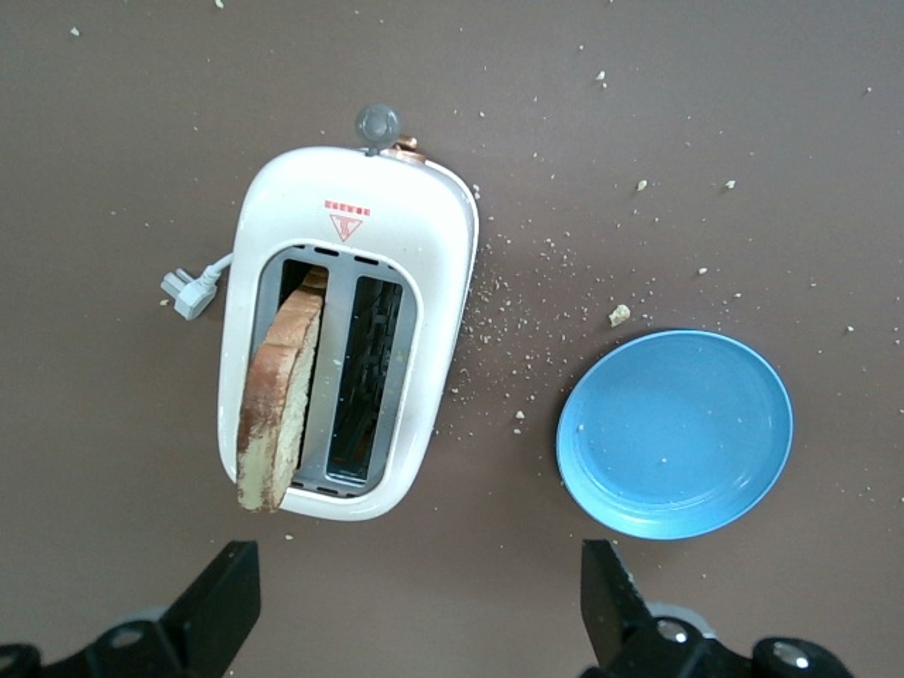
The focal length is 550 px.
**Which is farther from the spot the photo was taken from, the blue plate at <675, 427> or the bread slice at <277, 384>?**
The blue plate.

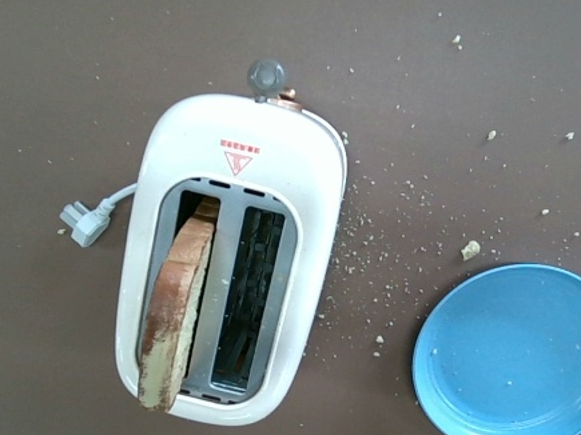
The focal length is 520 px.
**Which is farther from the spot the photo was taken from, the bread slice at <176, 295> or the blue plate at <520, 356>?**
The blue plate.

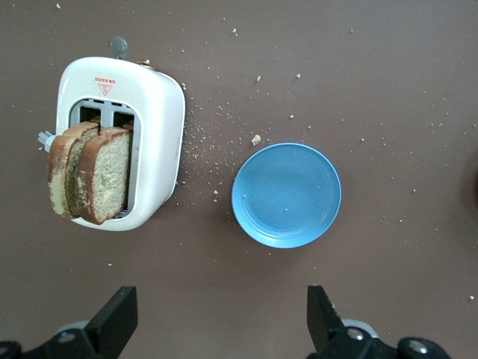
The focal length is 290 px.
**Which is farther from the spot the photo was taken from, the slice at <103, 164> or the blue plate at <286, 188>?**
The blue plate.

